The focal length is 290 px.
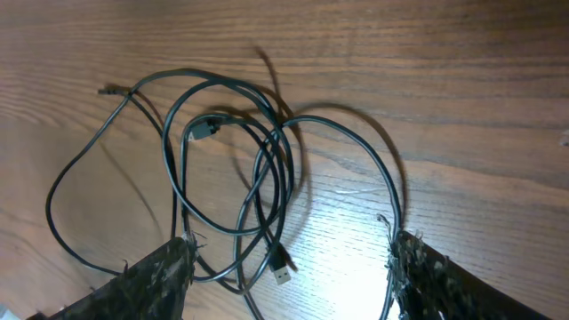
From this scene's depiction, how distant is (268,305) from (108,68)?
326 mm

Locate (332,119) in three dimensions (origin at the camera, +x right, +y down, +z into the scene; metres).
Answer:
(0.039, -0.030, 0.224)

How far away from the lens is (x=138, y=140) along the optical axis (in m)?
0.339

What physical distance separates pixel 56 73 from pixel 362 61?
42.6 centimetres

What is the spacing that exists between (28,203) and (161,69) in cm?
42.8

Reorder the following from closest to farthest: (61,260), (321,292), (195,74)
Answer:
(321,292)
(195,74)
(61,260)

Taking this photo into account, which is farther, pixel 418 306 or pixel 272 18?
pixel 272 18

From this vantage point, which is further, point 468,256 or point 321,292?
point 321,292

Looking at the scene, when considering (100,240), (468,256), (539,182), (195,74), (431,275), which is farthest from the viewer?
(100,240)

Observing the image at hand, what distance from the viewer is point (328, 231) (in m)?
0.240

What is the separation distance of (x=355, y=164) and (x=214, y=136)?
0.139 metres

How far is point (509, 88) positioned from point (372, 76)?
8.1 centimetres

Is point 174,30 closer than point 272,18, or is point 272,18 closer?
point 272,18

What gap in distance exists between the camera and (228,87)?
26.6 centimetres

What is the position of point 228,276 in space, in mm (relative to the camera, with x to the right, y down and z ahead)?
(-57, 124, 303)

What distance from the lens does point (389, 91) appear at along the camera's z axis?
20.1cm

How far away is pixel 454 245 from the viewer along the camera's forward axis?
0.645 ft

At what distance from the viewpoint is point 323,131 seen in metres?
0.229

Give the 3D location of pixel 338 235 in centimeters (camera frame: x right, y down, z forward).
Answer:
(4.6, 6.3, 23.7)

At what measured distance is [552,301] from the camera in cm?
17.6

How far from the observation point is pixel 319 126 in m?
0.230

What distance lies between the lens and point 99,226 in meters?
0.411
